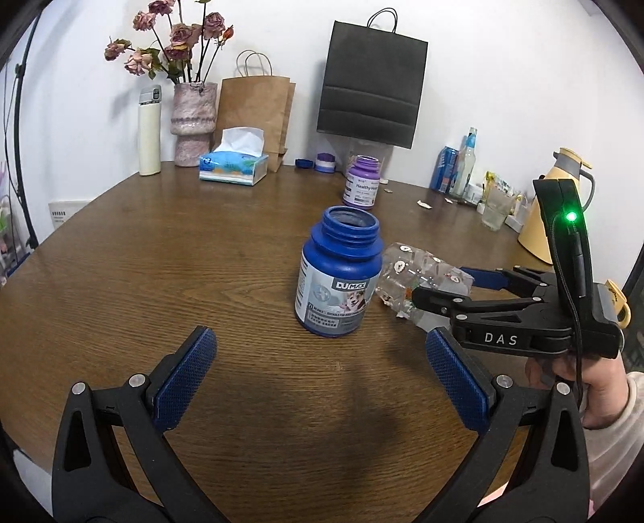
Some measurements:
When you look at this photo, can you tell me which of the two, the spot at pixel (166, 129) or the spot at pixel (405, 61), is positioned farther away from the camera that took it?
the spot at pixel (166, 129)

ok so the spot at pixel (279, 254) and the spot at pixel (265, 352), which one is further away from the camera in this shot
the spot at pixel (279, 254)

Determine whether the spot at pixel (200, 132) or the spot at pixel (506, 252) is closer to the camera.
the spot at pixel (506, 252)

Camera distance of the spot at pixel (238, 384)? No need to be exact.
about 0.15 m

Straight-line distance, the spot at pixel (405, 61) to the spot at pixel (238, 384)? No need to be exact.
about 0.71 m

